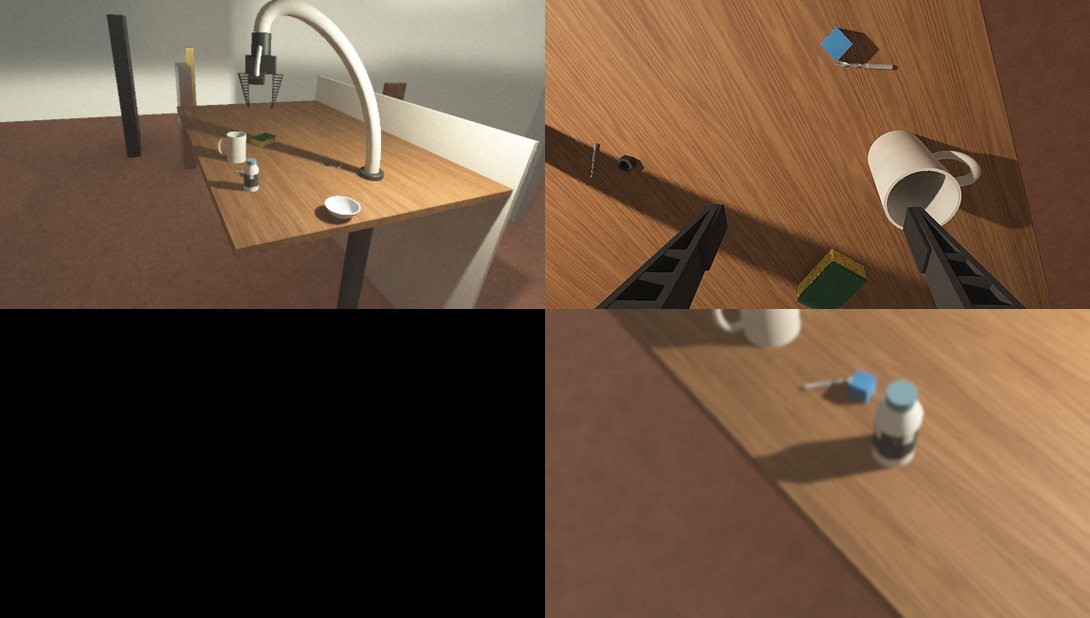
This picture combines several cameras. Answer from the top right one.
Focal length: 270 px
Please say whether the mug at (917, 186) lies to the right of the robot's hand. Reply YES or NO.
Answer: YES
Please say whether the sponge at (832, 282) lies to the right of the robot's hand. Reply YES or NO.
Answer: YES
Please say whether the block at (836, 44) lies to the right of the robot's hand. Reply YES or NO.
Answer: YES
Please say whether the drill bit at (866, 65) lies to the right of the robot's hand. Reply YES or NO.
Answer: YES
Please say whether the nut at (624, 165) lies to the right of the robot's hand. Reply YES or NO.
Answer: NO
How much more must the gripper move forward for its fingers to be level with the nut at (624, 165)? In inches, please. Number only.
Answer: 9.0
